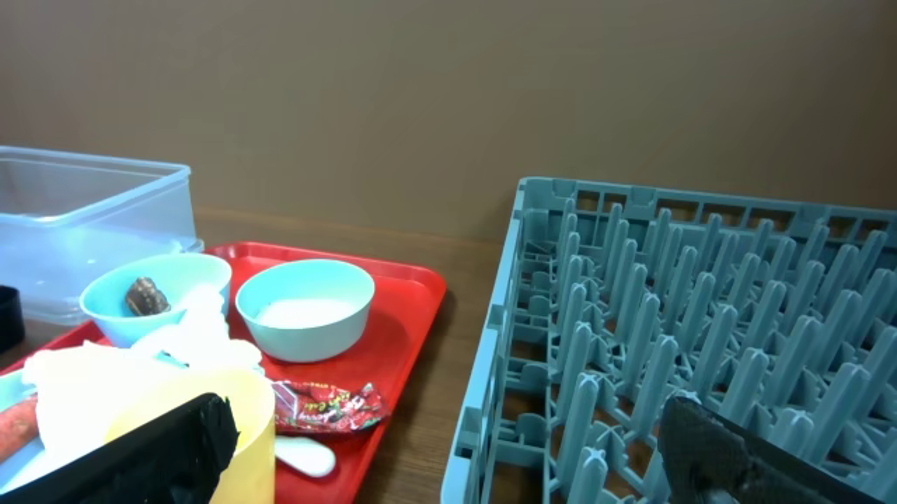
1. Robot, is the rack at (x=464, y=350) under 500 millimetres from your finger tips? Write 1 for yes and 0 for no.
1
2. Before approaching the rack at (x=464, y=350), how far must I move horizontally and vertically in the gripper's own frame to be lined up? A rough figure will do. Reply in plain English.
The gripper should go 17 millimetres right and 184 millimetres down.
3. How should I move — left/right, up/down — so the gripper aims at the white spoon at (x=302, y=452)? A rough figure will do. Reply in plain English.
I'd say 92 millimetres left and 168 millimetres down.
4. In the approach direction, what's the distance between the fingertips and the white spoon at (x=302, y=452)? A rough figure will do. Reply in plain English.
Roughly 138 millimetres ahead of the tips.
